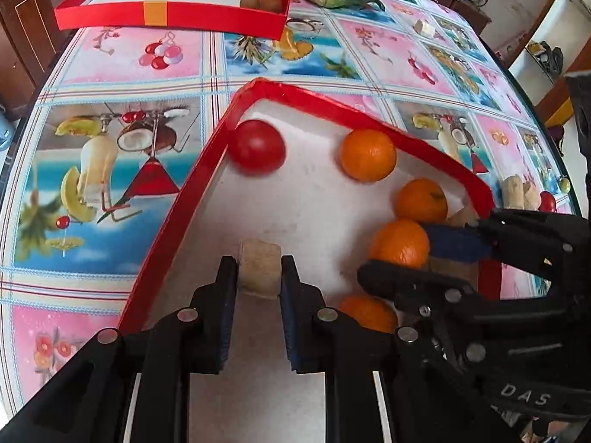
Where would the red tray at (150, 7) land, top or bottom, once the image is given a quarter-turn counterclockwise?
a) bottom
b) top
a) bottom
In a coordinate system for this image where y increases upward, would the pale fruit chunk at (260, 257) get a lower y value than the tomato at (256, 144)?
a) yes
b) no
a) yes
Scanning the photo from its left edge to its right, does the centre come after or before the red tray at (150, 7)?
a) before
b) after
b) after
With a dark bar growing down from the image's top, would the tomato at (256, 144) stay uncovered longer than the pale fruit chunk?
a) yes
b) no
b) no
